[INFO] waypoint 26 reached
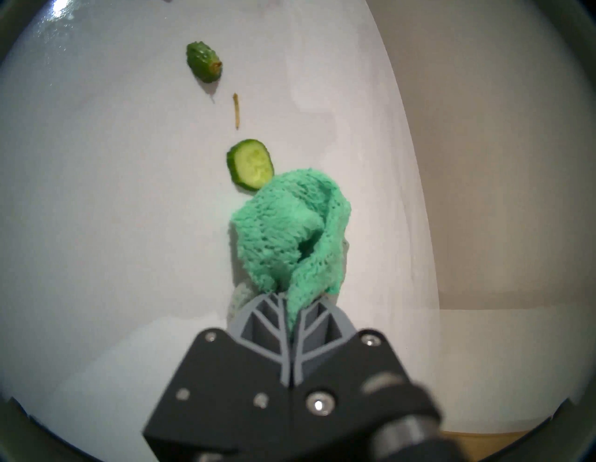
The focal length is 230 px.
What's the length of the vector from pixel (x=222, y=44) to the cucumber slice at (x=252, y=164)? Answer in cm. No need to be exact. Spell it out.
seven centimetres
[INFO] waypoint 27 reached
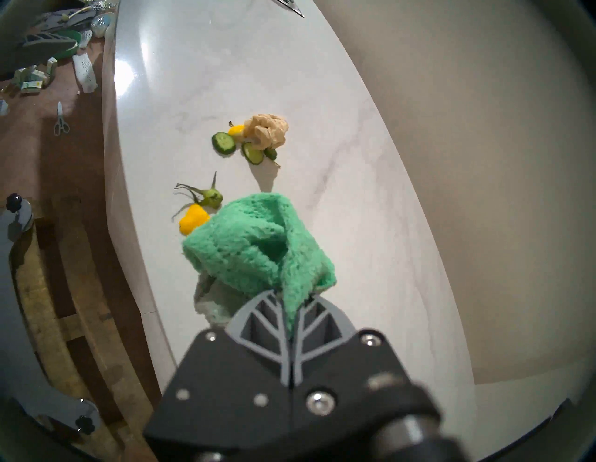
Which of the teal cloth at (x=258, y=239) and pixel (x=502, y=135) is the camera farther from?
pixel (x=502, y=135)
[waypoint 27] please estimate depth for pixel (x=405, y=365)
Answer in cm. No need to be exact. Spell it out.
thirty-seven centimetres
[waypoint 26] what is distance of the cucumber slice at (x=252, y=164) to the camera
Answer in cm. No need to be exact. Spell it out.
twelve centimetres
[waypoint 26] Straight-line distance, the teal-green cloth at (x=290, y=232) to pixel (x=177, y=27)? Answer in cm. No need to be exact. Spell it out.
eleven centimetres
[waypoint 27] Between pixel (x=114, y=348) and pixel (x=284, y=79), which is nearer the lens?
pixel (x=284, y=79)
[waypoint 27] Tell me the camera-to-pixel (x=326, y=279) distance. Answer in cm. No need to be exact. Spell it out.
eleven centimetres
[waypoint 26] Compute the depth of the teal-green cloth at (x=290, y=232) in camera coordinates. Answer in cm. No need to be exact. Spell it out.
ten centimetres
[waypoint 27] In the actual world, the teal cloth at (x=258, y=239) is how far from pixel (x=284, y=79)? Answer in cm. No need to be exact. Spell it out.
forty-one centimetres
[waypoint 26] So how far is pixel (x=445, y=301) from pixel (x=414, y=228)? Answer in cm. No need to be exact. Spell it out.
seventy-nine centimetres
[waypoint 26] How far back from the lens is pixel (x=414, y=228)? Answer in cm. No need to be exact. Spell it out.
forty-seven centimetres
